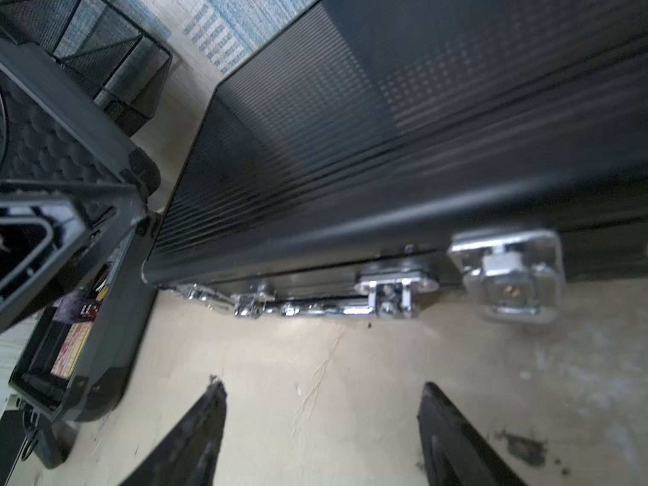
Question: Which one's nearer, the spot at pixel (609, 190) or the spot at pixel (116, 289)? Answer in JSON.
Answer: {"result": "spot at pixel (609, 190)"}

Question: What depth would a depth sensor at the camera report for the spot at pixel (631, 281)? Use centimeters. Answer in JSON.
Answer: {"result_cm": 10.7}

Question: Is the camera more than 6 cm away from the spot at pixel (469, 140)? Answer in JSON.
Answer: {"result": true}

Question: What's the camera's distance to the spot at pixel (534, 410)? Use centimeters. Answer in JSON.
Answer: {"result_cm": 11.0}

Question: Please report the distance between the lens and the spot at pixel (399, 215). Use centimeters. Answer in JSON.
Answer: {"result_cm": 9.7}

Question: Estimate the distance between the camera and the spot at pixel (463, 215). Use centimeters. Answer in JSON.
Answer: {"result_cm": 8.6}

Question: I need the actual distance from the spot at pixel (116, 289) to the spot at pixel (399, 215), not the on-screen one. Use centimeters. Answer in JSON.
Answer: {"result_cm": 34.2}

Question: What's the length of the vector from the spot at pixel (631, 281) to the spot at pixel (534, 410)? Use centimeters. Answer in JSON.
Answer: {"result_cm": 5.7}

